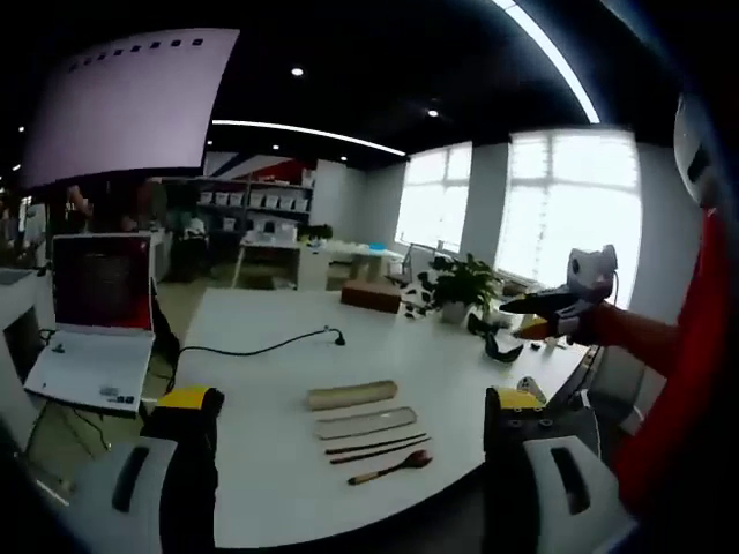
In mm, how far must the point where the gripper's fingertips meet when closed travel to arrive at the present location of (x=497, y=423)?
77

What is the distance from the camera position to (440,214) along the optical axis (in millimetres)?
3792

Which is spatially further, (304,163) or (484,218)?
(304,163)

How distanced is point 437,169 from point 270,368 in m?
4.248

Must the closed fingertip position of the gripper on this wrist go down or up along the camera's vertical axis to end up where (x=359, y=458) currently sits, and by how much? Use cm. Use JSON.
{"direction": "down", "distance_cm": 29.8}

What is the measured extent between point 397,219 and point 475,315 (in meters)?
4.058

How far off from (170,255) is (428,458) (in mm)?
4817

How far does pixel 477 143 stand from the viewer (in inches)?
111.08

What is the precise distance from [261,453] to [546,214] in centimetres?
298.1

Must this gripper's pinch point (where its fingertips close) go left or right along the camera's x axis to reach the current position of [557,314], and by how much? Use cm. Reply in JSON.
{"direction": "right", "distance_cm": 25.9}

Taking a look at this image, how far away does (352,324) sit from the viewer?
1.017 metres

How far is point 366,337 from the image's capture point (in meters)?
0.918

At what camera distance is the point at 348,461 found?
371 mm

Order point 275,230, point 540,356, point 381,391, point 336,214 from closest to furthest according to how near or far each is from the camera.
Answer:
point 381,391 → point 540,356 → point 275,230 → point 336,214

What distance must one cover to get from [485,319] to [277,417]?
1078 mm

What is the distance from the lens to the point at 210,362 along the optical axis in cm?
57.7

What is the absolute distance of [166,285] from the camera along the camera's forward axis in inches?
120.04

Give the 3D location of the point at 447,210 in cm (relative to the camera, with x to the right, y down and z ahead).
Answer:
(140.4, -110.4, 364.5)

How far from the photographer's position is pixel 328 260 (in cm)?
339.7

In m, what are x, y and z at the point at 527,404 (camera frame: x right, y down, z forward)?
(0.073, 0.055, 0.078)

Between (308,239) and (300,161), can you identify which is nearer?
(308,239)

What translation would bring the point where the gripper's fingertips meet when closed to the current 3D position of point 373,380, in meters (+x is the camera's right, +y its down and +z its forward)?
(0.041, 0.238, 0.530)

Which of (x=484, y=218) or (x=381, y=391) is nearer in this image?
(x=381, y=391)

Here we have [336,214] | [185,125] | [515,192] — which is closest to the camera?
[185,125]

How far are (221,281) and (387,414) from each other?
13.397 feet

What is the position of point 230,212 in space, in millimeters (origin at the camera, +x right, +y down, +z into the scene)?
(-3125, -1597, 5140)

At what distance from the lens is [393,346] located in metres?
0.870
